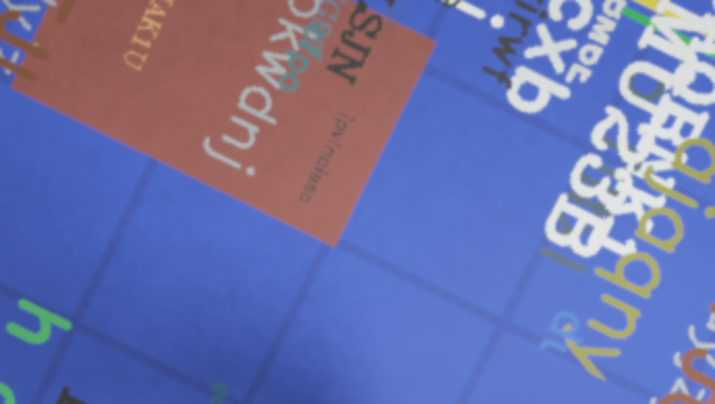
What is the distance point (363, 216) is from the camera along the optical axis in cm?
28.2

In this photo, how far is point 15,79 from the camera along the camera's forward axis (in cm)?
27.7

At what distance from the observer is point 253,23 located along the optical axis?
0.921ft

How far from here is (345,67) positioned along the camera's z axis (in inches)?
11.10

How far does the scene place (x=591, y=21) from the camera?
0.937 ft

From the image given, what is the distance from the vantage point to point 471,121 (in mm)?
284
